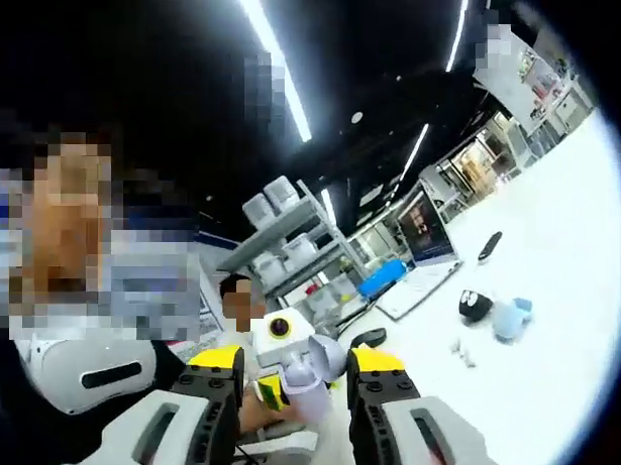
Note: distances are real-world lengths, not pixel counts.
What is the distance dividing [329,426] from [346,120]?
11.177 ft

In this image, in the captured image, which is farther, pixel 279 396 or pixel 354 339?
pixel 354 339

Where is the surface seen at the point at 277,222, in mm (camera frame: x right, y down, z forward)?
(-366, -112, 2323)

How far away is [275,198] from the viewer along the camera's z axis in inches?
98.12

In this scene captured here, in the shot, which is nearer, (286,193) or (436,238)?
(436,238)

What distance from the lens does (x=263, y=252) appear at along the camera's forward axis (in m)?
2.890

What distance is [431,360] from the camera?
22.7cm

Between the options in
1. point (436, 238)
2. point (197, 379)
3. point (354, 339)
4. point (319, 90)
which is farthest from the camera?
point (319, 90)

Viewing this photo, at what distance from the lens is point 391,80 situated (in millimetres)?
2401

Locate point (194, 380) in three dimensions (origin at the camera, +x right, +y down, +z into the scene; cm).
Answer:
(-4.3, 5.5, 5.7)

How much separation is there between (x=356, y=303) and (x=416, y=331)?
0.856 meters

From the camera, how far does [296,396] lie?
3.73 inches

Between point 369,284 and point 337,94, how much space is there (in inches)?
96.77

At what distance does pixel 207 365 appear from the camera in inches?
2.73

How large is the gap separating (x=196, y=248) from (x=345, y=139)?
287.2 cm

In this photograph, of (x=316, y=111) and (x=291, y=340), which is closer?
(x=291, y=340)

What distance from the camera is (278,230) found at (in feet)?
8.289

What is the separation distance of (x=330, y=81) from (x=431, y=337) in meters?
2.712

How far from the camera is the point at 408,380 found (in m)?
0.064

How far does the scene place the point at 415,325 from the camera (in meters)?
0.381

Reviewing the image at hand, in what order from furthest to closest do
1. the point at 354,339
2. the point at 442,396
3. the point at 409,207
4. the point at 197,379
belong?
the point at 409,207
the point at 354,339
the point at 442,396
the point at 197,379

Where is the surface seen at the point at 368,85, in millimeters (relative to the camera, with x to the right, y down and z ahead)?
(823, -2073, 2375)

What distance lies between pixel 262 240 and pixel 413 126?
392.4cm
